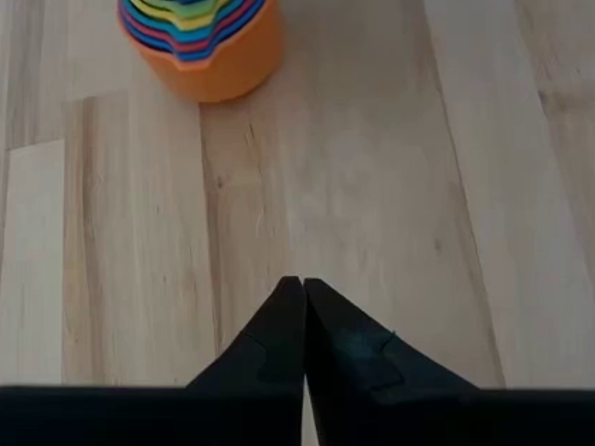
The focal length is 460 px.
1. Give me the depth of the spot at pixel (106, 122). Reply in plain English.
The estimated depth of the spot at pixel (106, 122) from the camera is 11.2in.
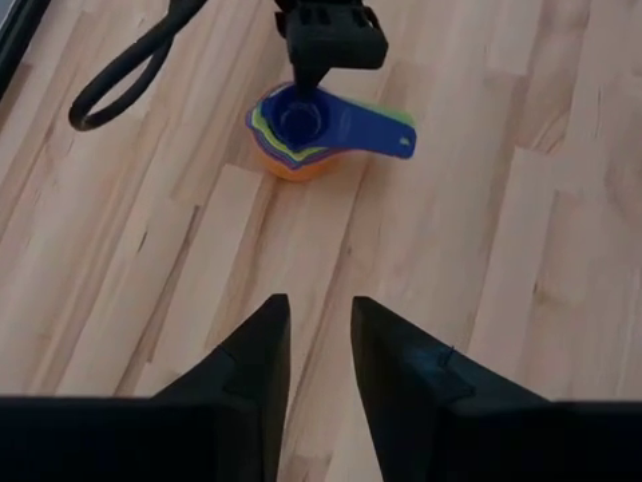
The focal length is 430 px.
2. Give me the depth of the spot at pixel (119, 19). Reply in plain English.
The estimated depth of the spot at pixel (119, 19) from the camera is 18.0in.
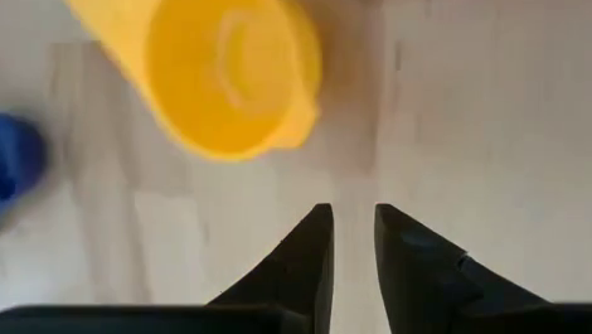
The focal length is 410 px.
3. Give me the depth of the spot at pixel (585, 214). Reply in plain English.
The estimated depth of the spot at pixel (585, 214) from the camera is 5.2in.
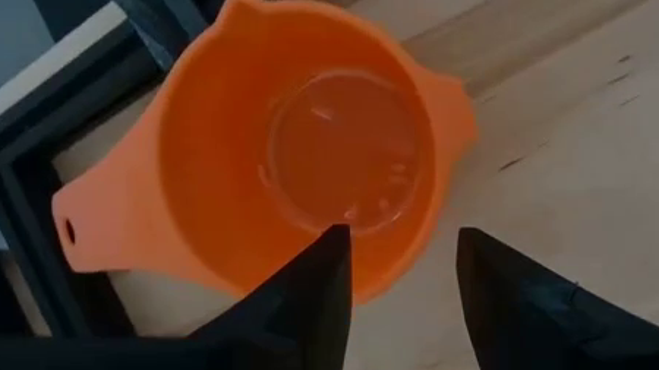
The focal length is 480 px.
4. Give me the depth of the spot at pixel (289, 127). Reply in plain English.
The estimated depth of the spot at pixel (289, 127) from the camera is 6.5in.
